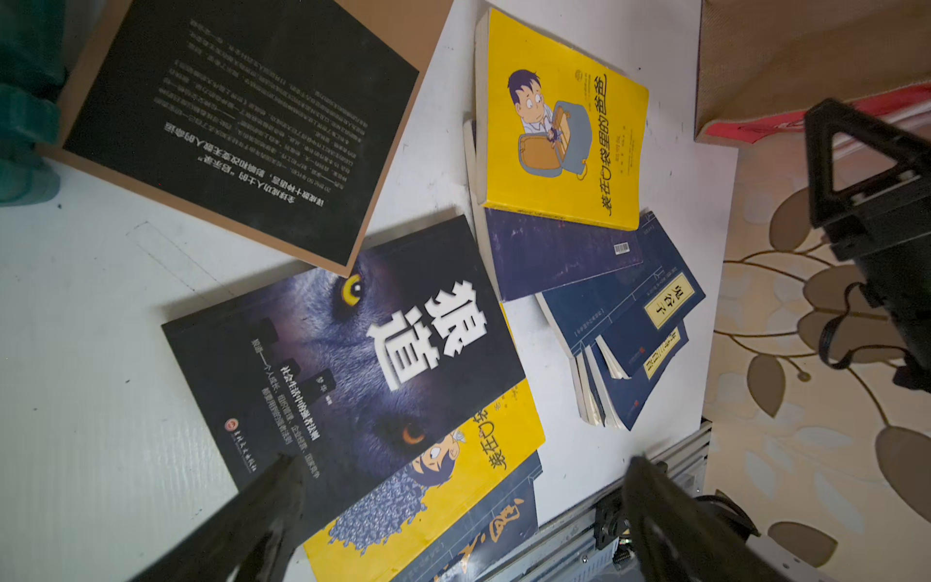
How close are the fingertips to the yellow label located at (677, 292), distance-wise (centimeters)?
43.1

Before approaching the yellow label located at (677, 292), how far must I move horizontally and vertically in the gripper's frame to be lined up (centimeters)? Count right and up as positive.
[27.7, -10.5]

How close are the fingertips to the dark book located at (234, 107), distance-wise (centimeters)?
21.2

